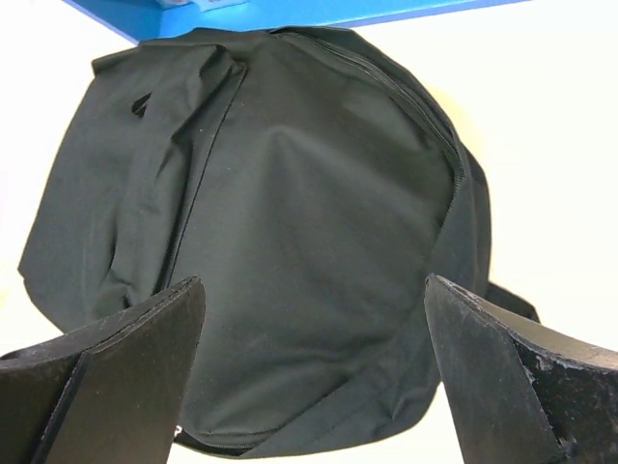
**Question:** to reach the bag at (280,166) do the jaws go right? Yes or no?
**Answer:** No

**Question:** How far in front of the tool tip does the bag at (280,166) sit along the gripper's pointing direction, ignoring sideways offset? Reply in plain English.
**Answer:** The along-axis distance from the fingertips to the bag at (280,166) works out to 11.1 centimetres.

